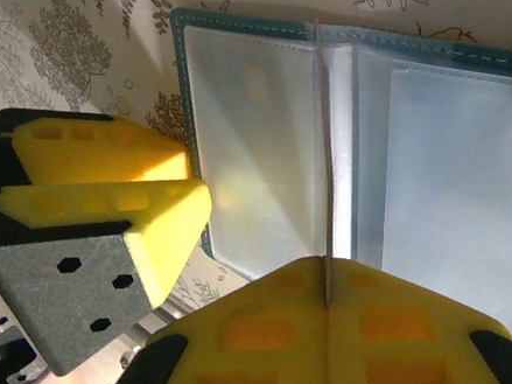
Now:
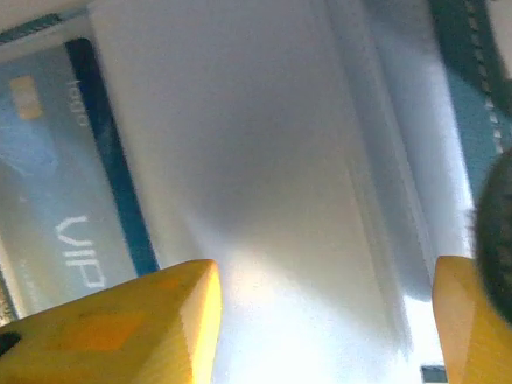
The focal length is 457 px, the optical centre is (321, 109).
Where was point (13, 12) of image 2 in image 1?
out of view
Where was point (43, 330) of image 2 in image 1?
on the gripper
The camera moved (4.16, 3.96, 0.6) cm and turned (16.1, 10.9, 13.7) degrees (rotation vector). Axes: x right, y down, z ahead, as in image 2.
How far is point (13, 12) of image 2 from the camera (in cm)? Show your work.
Match in image 1: out of view, so can't triangulate
Depth ≈ 12.8 cm
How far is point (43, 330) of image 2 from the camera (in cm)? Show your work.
Match in image 1: it moves with the camera, so can't triangulate
Depth ≈ 6.6 cm
